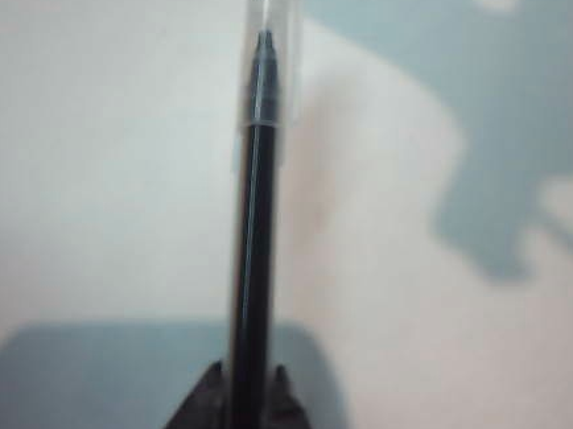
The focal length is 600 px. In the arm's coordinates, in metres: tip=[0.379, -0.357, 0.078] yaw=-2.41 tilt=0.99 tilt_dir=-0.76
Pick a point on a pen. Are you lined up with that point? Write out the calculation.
Pen: at (256, 230)
Going straight down, the gripper lands at: (246, 391)
Gap right in the picture ≈ 0.001 m
Gap up in the picture ≈ 0.028 m
Picture right, in the arm's axes = (cos(yaw), sin(yaw)) = (cos(-2.41), sin(-2.41)) = (-0.744, -0.668)
Picture up, in the arm's axes = (-sin(yaw), cos(yaw)) = (0.668, -0.744)
Move = gap right × picture right + gap up × picture up = 0.001 × (-0.744, -0.668) + 0.028 × (0.668, -0.744) = (0.018, -0.021) m
New position = tip + move = (0.379, -0.357) + (0.018, -0.021) = (0.397, -0.378) m
Distance to move = √(0.018² + (-0.021)²) = 0.028 m
Lined up (within 0.02 m)? 0.028 ≥ 0.02, so no
